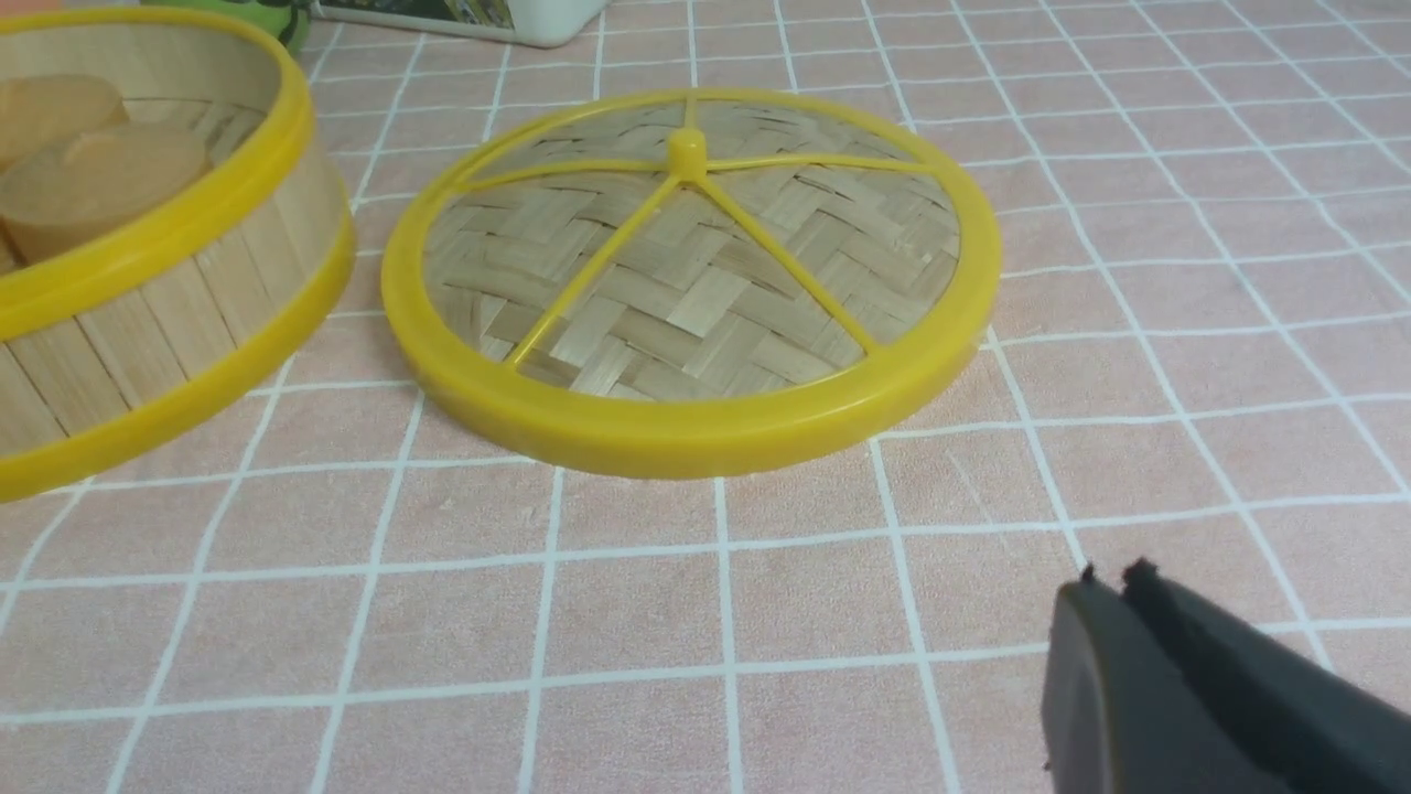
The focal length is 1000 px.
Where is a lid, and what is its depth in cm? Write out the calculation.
Position in the image: (692, 271)
Endpoints: (387, 306), (998, 260)
Apparent span = √((998 − 387)² + (306 − 260)²) = 613 px
Physical span ≈ 21.4 cm
Distance = focal length × physical span ÷ apparent span = 1000 × 21.4 ÷ 613 = 34.9 cm
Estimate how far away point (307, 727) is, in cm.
25.3
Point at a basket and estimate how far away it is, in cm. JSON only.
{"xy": [159, 318], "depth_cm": 30.8}
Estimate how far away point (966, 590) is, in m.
0.28
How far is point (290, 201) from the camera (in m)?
0.34
